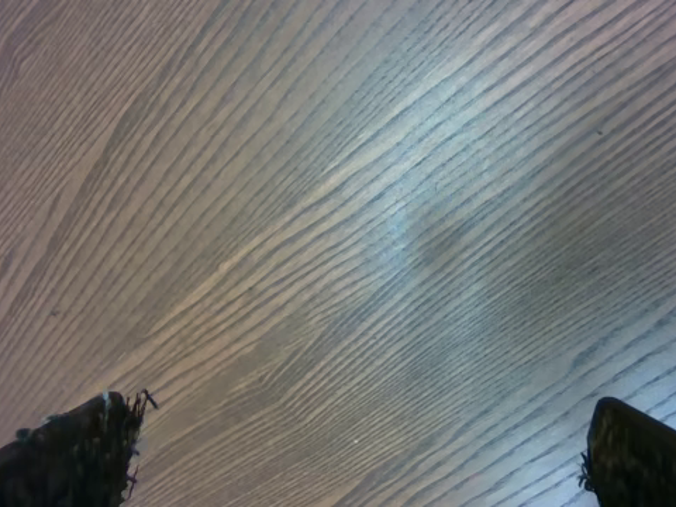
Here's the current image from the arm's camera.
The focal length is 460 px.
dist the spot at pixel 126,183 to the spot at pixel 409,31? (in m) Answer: 0.209 m.
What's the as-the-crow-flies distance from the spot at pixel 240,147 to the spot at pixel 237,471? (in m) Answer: 0.223 m.
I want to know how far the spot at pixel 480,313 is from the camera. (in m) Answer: 0.250 m.
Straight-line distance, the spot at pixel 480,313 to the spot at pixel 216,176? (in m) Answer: 0.181 m.
